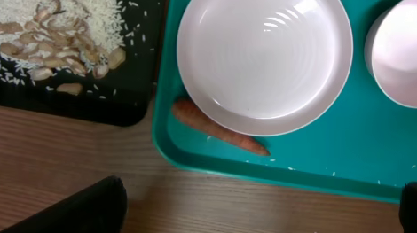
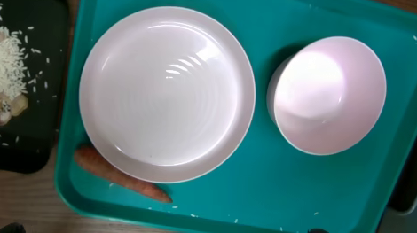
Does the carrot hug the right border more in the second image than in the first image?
no

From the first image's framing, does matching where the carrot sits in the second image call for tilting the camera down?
no

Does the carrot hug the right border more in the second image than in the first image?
no

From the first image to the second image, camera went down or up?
up

